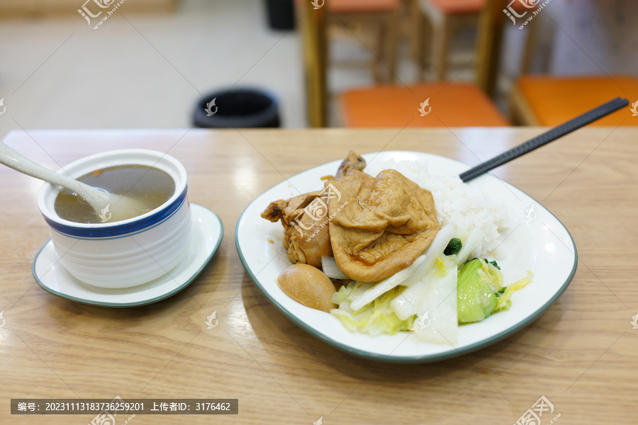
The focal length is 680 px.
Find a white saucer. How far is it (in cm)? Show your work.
Location: (139, 293)
Endpoints: (44, 289), (218, 246)
Apparent size = √((218 - 44)² + (289 - 246)²) = 179 px
Real size ≈ 13.7 cm
Distance from the camera = focal length × real size / apparent size = 680 × 13.7 / 179 = 52.0 cm
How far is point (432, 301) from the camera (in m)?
0.47
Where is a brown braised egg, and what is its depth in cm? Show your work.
Location: (308, 286)
Endpoints: (282, 271), (337, 305)
Apparent size = √((337 - 282)² + (305 - 271)²) = 65 px
Real size ≈ 4.6 cm
Distance from the camera = focal length × real size / apparent size = 680 × 4.6 / 65 = 48.1 cm
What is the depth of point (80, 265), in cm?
48.8
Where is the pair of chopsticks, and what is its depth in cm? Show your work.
Location: (546, 137)
Endpoints: (461, 178), (626, 99)
Apparent size = √((626 - 461)² + (178 - 99)²) = 183 px
Real size ≈ 15.7 cm
Distance from the camera = focal length × real size / apparent size = 680 × 15.7 / 183 = 58.3 cm
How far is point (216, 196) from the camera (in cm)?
64.4
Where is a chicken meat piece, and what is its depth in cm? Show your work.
Location: (308, 219)
Endpoints: (288, 257), (351, 151)
Apparent size = √((351 - 288)² + (257 - 151)²) = 123 px
Real size ≈ 9.3 cm
Distance from the camera = focal length × real size / apparent size = 680 × 9.3 / 123 = 51.4 cm
